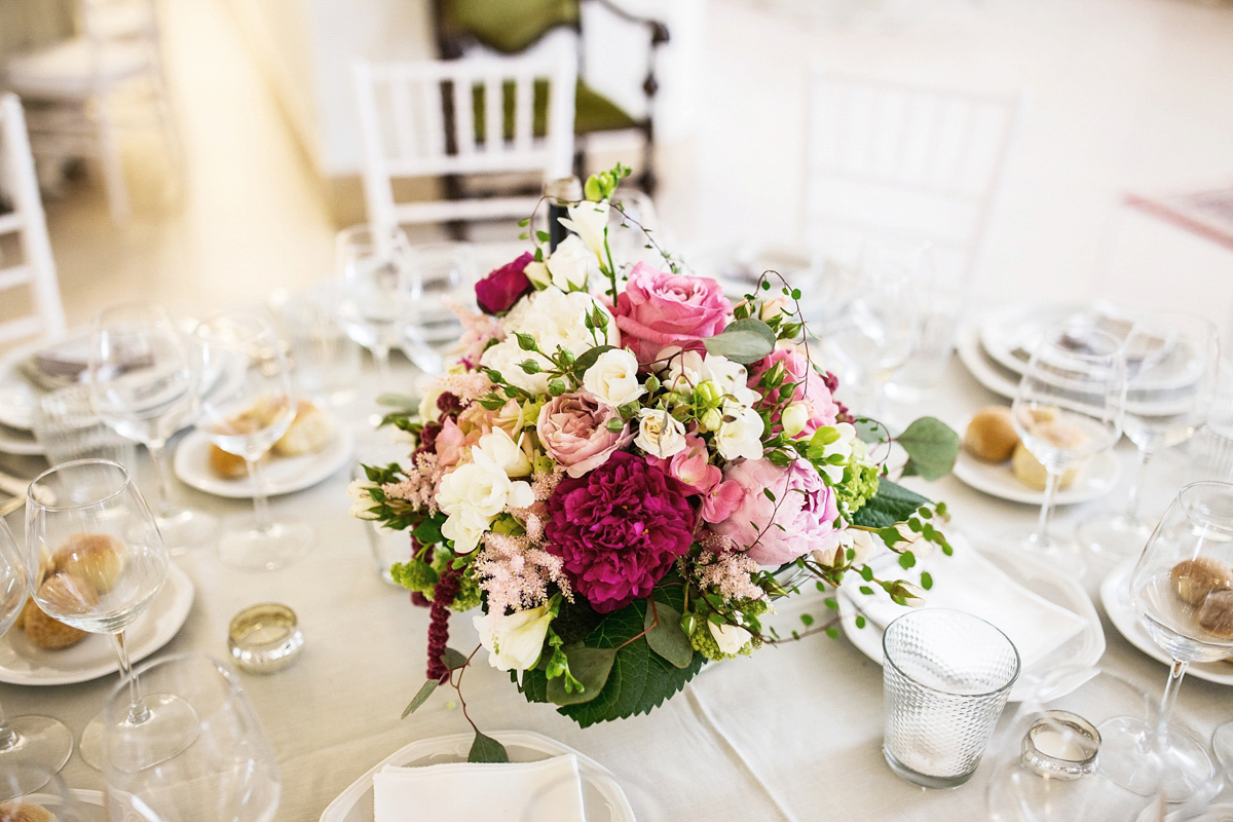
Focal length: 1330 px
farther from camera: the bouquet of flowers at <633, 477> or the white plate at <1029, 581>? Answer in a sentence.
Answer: Comparing the white plate at <1029, 581> and the bouquet of flowers at <633, 477>, the more distant object is the white plate.
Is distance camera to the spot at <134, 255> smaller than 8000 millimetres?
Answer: yep
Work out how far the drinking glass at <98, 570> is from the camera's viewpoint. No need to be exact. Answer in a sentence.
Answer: The drinking glass at <98, 570> has a depth from the camera of 858 millimetres.
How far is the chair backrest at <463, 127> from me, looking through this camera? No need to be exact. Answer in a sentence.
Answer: The chair backrest at <463, 127> appears at a camera distance of 2186 millimetres.
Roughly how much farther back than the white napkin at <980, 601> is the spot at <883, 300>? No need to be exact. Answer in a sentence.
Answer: The depth gap between the white napkin at <980, 601> and the farther spot at <883, 300> is 198 millimetres.
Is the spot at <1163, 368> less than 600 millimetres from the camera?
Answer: nope
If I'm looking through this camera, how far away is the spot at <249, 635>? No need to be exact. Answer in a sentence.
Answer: The image puts the spot at <249, 635> at a depth of 984 millimetres.
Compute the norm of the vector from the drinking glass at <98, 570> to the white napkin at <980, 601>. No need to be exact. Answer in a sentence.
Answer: The Euclidean distance from the drinking glass at <98, 570> to the white napkin at <980, 601> measures 625 millimetres.
